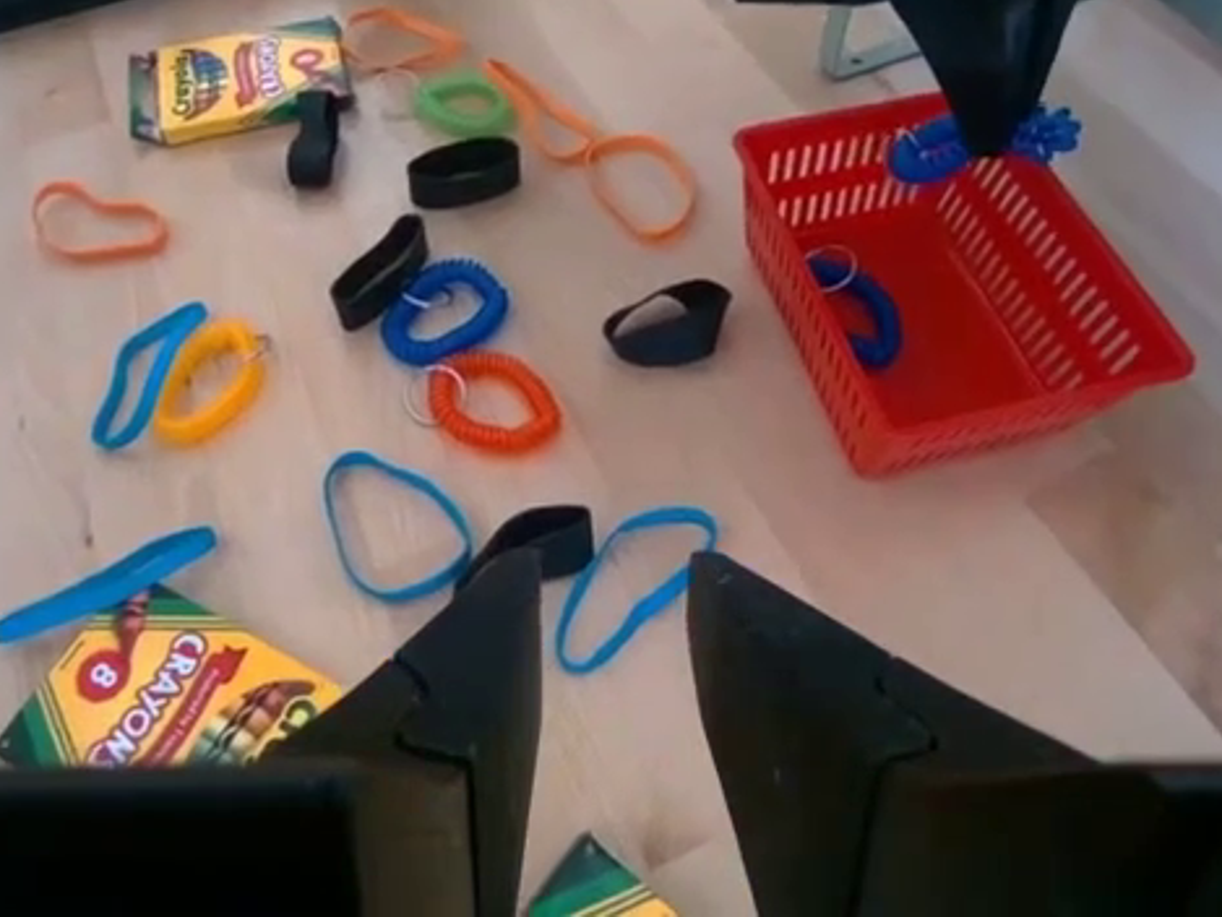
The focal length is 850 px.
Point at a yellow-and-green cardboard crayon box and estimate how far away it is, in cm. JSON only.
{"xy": [183, 683], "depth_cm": 28.1}
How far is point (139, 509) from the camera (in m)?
0.328
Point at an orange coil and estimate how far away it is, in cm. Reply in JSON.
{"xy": [496, 394], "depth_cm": 34.9}
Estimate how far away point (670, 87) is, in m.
0.445
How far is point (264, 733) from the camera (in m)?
0.272
